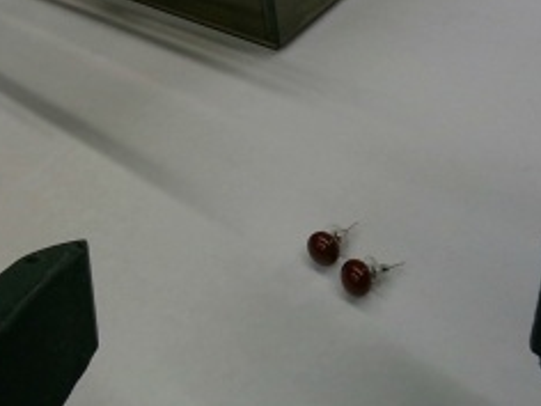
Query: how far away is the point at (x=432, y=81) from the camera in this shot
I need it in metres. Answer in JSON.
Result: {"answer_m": 0.215}
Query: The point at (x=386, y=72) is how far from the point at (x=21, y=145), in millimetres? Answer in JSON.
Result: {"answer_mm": 169}
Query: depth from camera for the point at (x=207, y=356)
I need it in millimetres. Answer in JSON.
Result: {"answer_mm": 148}
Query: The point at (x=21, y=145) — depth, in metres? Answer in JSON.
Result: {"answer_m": 0.229}
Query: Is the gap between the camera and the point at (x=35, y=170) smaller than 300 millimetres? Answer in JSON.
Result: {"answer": true}
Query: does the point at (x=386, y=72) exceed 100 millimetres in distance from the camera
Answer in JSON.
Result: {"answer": true}
